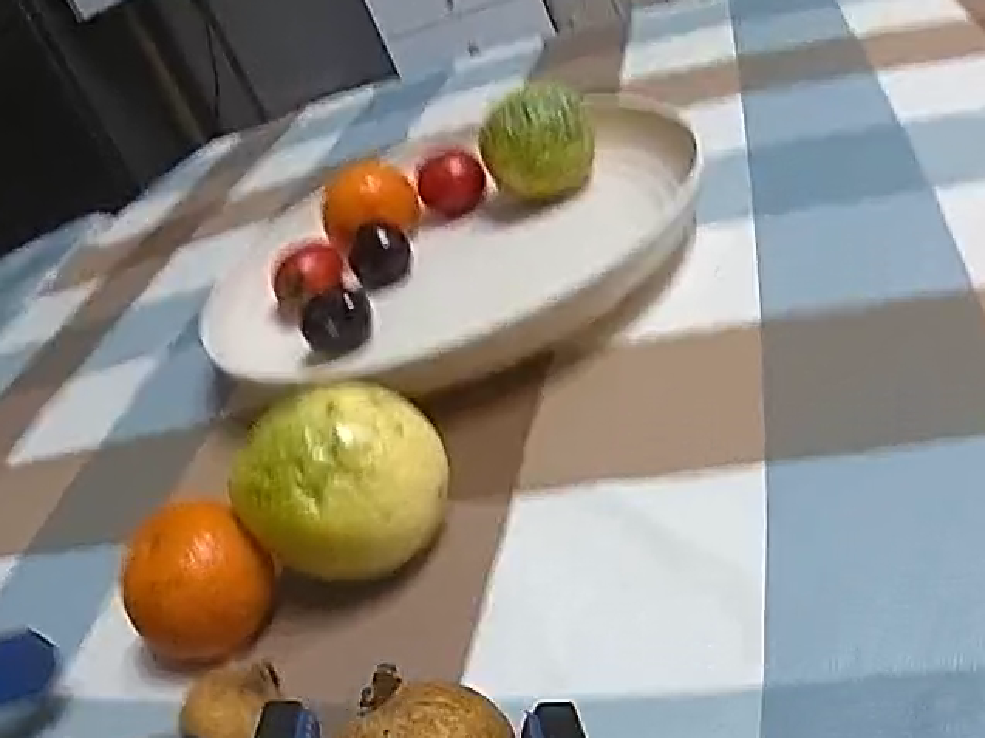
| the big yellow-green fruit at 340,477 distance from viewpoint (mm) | 218 |
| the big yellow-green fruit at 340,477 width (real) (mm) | 53 |
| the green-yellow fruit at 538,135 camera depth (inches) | 13 |
